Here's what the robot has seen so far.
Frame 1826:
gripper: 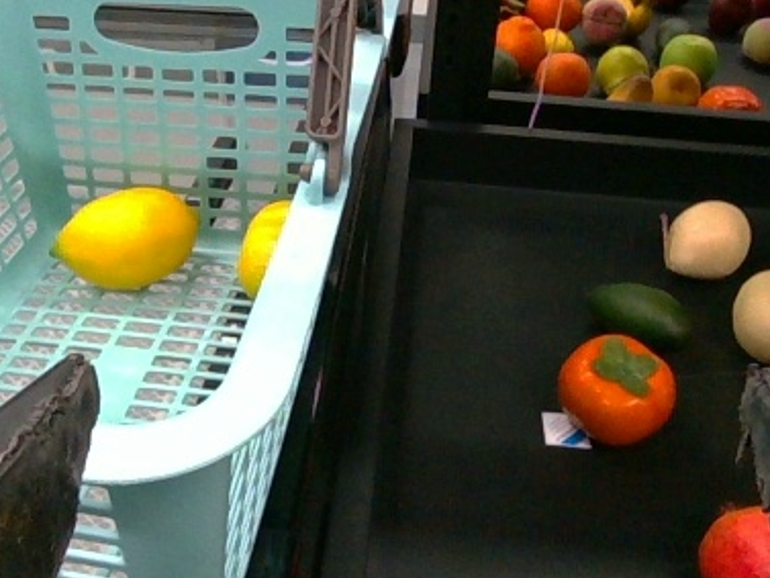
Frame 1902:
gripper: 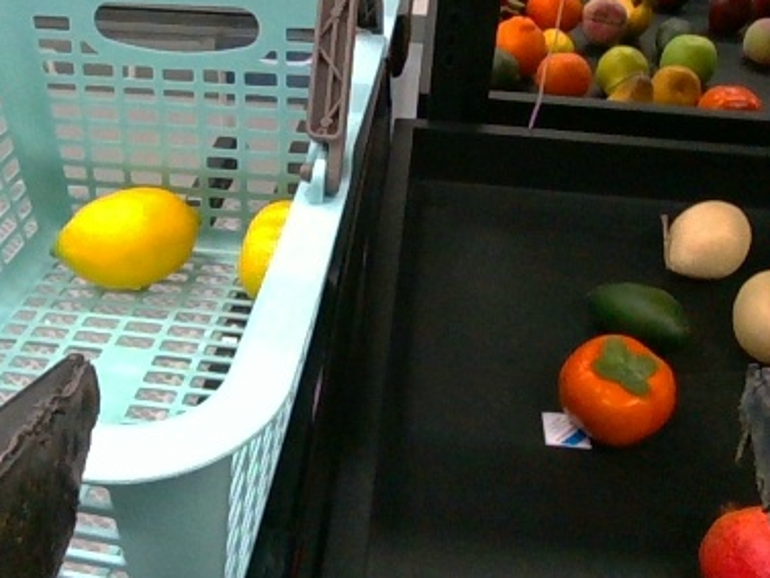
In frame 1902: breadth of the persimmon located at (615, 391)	3 in
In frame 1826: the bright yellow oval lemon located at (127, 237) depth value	19 in
